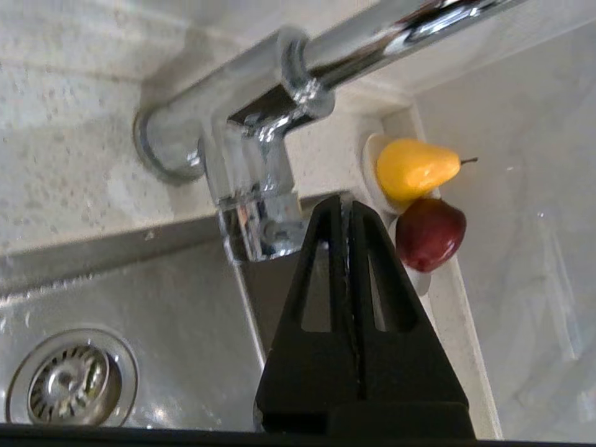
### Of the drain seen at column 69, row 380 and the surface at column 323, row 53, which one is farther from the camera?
the drain seen at column 69, row 380

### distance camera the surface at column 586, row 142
43.8 centimeters

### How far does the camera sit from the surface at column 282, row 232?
21.3 centimeters

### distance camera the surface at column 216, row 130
21.7 centimeters

